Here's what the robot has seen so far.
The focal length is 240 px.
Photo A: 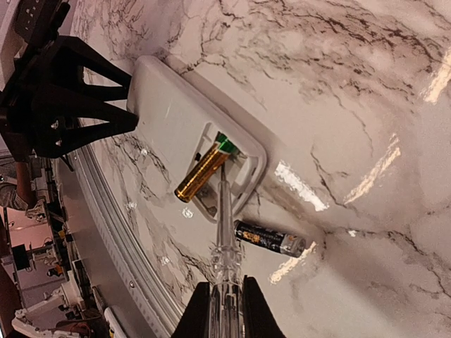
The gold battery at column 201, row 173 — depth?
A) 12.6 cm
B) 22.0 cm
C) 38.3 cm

A) 12.6 cm

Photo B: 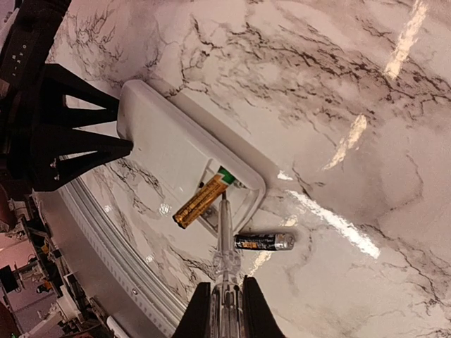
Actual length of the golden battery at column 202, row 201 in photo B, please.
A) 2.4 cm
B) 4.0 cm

B) 4.0 cm

